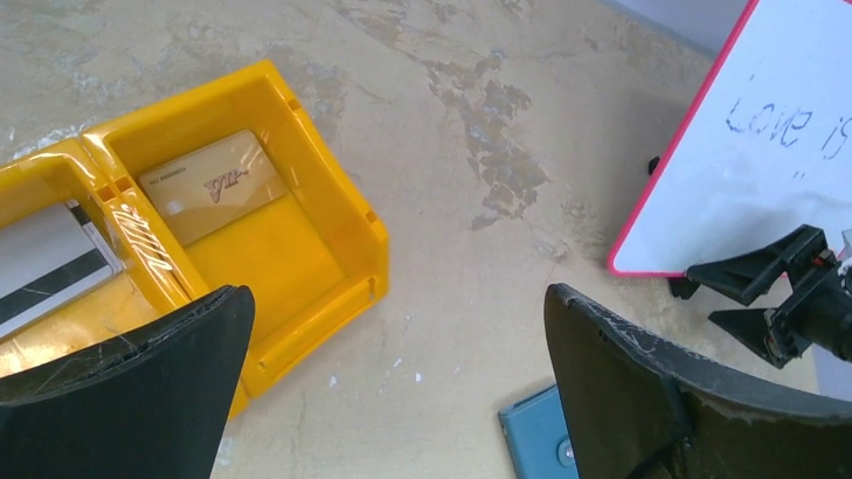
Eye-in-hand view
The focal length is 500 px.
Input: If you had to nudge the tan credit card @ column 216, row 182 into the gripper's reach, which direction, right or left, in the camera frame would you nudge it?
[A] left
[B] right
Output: B
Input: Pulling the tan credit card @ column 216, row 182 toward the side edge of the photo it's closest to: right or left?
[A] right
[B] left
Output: B
